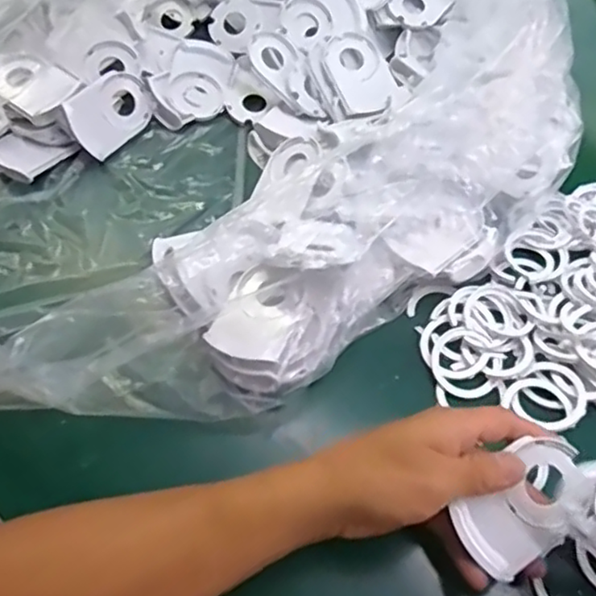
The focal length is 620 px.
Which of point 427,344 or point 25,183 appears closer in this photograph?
point 427,344

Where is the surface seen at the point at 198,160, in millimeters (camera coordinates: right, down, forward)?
(-92, -128, 578)

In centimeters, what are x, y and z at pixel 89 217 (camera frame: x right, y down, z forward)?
(-17.4, -6.7, 52.9)

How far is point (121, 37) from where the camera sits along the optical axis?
0.590 metres

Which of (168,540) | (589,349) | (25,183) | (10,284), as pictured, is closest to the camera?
(168,540)

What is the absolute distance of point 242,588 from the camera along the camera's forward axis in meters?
0.373

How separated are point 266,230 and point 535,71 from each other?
270 millimetres

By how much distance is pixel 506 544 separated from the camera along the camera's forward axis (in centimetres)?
36.0

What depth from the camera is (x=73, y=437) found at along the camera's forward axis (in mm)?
460

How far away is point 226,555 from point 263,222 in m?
0.249

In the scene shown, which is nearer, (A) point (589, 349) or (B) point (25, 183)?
(A) point (589, 349)

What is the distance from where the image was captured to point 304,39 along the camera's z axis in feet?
1.983

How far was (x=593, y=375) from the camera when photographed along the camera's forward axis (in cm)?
43.6

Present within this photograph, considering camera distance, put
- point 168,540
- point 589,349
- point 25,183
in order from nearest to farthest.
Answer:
point 168,540, point 589,349, point 25,183

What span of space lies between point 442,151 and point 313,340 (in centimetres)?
18.0

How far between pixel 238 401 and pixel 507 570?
0.197 meters

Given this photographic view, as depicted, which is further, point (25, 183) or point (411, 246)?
point (25, 183)

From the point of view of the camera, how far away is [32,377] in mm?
431

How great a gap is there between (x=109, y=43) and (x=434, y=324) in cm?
40.1

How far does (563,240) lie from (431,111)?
157mm

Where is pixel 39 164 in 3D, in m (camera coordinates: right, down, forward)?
(-0.231, -0.120, 0.566)

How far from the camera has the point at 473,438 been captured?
359 mm

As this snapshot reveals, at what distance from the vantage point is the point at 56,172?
56.6cm
